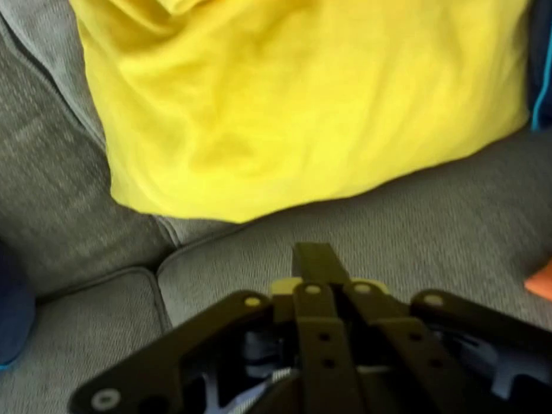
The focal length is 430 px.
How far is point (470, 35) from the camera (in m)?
0.269
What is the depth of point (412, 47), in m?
0.255
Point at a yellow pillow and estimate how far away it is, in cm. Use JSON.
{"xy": [306, 112], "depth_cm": 27.3}
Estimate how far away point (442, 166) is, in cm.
41.7
